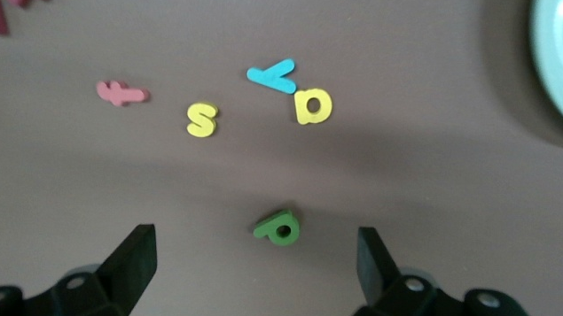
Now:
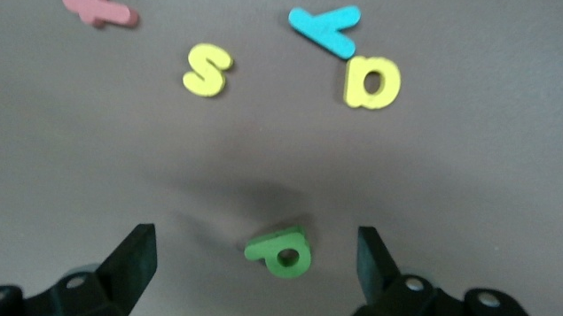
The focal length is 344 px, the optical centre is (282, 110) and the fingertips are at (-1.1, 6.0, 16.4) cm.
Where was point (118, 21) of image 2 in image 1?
[137, 100]
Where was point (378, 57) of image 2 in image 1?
[312, 88]
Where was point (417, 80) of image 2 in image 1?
[342, 98]
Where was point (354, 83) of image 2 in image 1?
[300, 109]
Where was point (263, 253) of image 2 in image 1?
[266, 232]
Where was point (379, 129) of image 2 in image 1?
[326, 135]
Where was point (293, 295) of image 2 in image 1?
[294, 255]
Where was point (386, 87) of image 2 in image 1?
[322, 107]
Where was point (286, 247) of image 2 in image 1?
[281, 225]
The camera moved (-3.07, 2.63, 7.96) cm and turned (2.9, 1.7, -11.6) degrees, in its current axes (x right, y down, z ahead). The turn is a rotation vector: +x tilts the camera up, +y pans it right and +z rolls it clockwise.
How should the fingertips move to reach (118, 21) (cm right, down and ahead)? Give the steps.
In image 1: (137, 100)
Lens distortion: small
With the camera's turn undone = (137, 100) rotated by (-2.9, -1.7, 11.6) degrees = (129, 87)
Disparity in y = 87 - 21 = 66 px
Pixels from centre = 87 - 110 = -23 px
Depth = (focal length × move down - pixels from centre × move ahead) / disparity = (344 × 2.63 - (-23) × 7.96) / 66 = (904.72 - (-183.08)) / 66 = 1087.8 / 66 = 16.5 cm
Right of the camera = (x - centre x) × depth / focal length = (118 - 282) × 16.5 / 344 = -7.9 cm
Down from the camera = (y - centre y) × depth / focal length = (21 - 110) × 16.5 / 344 = -4.3 cm
From the fingertips = (right, down, depth) - fingertips = (-7.9, -4.3, 16.5) - (-1.1, 6.0, 16.4) = (-6.8, -10.3, 0.1) cm
Would the fingertips close on that exact spot? no
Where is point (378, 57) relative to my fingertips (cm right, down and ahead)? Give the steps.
In image 1: (312, 88)
Lens distortion: small
With the camera's turn undone = (312, 88) rotated by (-2.9, -1.7, 11.6) degrees = (304, 111)
Disparity in x = 304 - 378 = -74 px
Pixels from centre = 304 - 282 = 22 px
Depth = (focal length × move right - pixels from centre × move ahead) / disparity = (344 × (-3.07) - 22 × 7.96) / (-74) = (-1056.08 - 175.12) / (-74) = -1231.2 / (-74) = 16.6 cm
Right of the camera = (x - centre x) × depth / focal length = (378 - 282) × 16.6 / 344 = 4.6 cm
Down from the camera = (y - centre y) × depth / focal length = (57 - 110) × 16.6 / 344 = -2.6 cm
From the fingertips = (right, down, depth) - fingertips = (4.6, -2.6, 16.6) - (-1.1, 6.0, 16.4) = (5.7, -8.6, 0.2) cm
Would the fingertips close on that exact spot? no
